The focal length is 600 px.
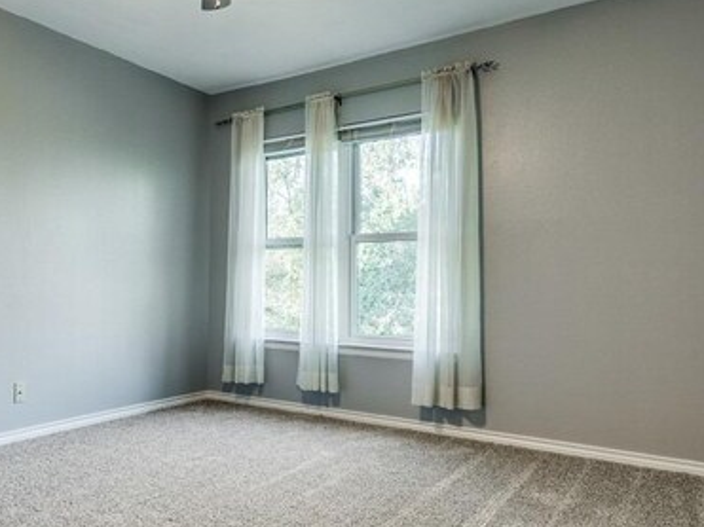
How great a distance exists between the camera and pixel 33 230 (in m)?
3.34

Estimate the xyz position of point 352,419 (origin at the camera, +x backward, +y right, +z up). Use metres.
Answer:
(-4.06, -0.01, -1.06)

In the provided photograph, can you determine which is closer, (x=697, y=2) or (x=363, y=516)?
(x=363, y=516)

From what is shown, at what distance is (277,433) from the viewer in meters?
3.62

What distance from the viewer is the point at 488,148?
3771mm

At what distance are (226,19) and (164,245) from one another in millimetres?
1667

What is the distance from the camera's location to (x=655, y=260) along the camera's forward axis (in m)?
3.35

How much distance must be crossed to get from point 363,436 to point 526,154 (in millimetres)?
1892

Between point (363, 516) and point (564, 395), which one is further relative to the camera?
point (564, 395)

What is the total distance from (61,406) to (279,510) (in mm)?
1881

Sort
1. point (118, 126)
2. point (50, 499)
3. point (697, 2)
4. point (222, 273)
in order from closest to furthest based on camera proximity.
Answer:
point (50, 499) → point (697, 2) → point (118, 126) → point (222, 273)

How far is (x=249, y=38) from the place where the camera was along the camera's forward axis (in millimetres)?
3795

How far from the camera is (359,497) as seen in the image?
8.42ft

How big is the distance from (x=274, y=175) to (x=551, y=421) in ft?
8.23

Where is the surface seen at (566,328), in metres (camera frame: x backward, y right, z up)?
(-3.53, 1.14, -0.37)

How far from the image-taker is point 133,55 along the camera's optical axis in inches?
156

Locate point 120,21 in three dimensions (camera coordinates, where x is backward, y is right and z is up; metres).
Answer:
(-3.45, -1.37, 1.43)

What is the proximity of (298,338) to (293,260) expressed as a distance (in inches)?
22.7

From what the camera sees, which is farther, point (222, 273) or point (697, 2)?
point (222, 273)

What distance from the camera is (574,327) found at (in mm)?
3513

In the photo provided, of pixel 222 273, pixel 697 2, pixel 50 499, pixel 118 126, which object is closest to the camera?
pixel 50 499

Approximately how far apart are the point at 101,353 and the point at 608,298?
119 inches

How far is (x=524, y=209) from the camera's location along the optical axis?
3.67 meters
